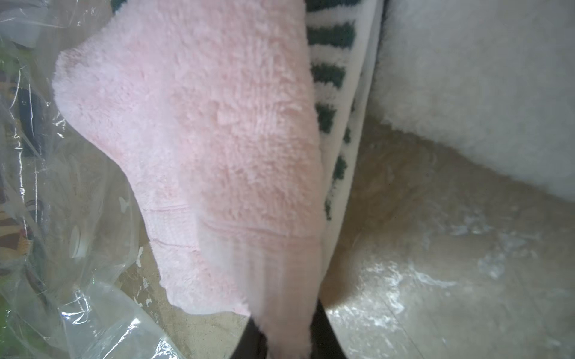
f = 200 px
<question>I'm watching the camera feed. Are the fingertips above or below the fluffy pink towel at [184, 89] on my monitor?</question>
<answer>below</answer>
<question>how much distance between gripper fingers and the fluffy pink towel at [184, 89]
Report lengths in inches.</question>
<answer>3.5 inches</answer>
